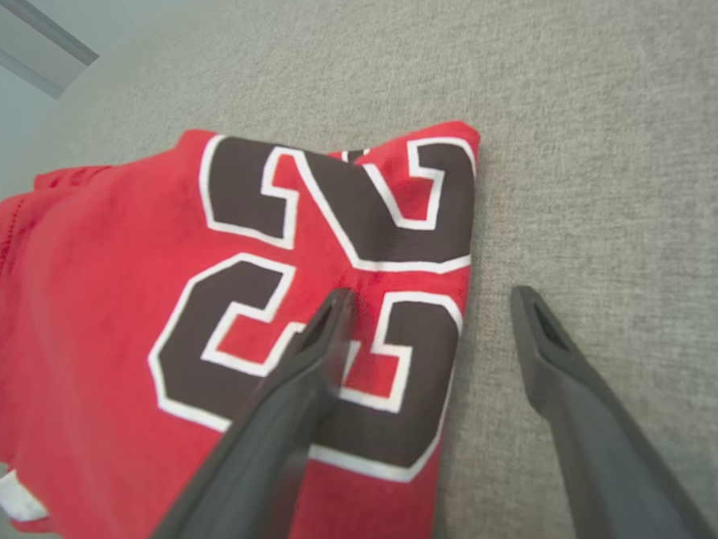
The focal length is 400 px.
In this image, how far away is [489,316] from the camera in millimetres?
97

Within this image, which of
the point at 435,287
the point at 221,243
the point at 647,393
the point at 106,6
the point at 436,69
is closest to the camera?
the point at 647,393

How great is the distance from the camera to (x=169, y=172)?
11.9cm

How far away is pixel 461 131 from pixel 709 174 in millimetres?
60

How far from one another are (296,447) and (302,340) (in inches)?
0.92

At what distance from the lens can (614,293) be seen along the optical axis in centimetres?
8.2

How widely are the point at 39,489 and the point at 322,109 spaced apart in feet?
0.564

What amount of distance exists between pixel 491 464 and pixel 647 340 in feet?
0.144

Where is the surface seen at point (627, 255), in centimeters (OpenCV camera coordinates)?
(6.2, -0.3, 8.3)

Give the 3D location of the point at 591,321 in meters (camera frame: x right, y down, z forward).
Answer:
(0.053, 0.012, 0.083)

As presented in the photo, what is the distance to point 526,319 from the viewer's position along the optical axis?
0.084 metres

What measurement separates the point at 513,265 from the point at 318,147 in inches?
3.70

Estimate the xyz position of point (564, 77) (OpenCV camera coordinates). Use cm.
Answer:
(6.0, -5.6, 10.7)

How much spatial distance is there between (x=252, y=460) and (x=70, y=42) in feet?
3.752

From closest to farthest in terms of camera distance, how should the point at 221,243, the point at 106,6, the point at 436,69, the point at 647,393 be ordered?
the point at 647,393 → the point at 221,243 → the point at 436,69 → the point at 106,6

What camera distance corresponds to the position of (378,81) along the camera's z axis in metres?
0.153

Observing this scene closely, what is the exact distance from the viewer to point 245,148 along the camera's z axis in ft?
0.353

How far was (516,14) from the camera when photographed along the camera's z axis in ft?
0.415

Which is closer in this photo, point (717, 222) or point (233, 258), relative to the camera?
point (717, 222)

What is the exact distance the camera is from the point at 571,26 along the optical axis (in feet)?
0.369

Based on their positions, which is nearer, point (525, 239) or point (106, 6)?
point (525, 239)

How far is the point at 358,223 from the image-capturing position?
0.102m

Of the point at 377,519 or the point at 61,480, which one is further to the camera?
the point at 61,480
